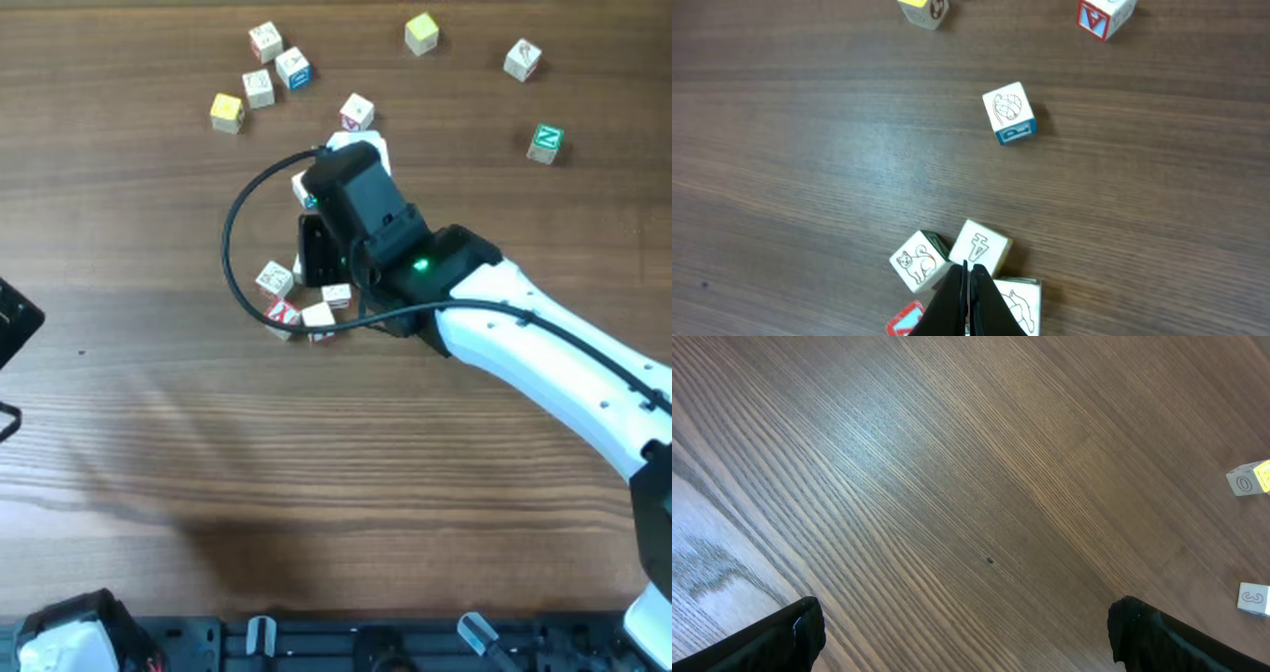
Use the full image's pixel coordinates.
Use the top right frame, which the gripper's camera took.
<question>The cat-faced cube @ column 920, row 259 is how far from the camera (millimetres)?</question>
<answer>201</answer>
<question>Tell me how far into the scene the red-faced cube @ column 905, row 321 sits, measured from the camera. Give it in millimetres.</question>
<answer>193</answer>
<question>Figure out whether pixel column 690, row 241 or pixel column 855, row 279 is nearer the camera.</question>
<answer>pixel column 855, row 279</answer>
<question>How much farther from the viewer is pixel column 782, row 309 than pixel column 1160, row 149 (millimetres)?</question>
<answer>41</answer>
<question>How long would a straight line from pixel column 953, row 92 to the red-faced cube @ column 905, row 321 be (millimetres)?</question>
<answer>179</answer>
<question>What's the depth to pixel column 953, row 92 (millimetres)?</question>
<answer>260</answer>
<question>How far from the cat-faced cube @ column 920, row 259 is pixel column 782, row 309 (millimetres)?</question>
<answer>145</answer>
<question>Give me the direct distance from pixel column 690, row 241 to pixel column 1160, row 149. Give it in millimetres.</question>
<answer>419</answer>
